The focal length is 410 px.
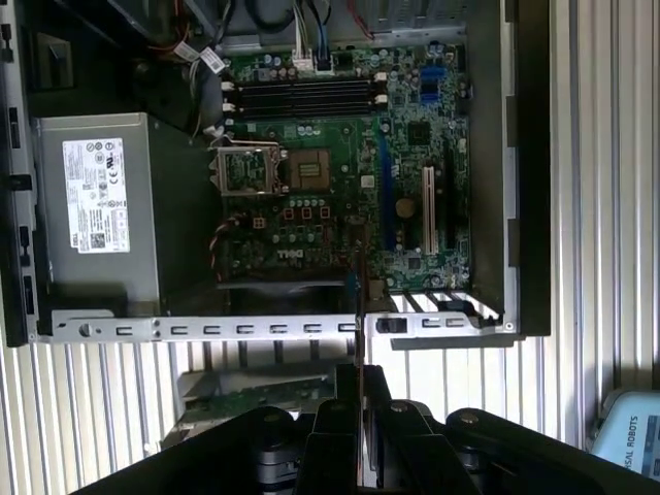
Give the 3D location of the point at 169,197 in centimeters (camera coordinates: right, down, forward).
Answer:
(-12.0, -4.1, 30.3)

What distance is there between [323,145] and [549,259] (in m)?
0.237

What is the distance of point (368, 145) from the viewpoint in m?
0.405

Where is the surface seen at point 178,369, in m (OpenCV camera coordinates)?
(-0.166, 0.129, 0.443)

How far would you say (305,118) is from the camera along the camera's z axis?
40.2 cm

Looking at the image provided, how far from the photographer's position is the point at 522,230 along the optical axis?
10.05 inches

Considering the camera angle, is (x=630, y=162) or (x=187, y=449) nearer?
(x=187, y=449)

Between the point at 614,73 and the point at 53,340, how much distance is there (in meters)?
0.542

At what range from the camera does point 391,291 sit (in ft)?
1.367

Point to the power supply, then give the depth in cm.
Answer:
[98,206], 27.9 cm

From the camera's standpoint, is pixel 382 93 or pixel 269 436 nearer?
pixel 269 436

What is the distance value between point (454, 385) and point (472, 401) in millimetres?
27

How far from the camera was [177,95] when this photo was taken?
0.418m

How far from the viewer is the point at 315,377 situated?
1.394ft

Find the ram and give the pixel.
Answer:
(360, 299)

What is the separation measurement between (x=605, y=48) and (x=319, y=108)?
0.291 metres

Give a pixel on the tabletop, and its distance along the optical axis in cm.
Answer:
(608, 206), 41.1 cm

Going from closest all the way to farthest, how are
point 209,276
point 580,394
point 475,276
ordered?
point 209,276
point 475,276
point 580,394

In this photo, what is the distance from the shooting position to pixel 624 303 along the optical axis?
418 millimetres

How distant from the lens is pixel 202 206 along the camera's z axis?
36.7 cm
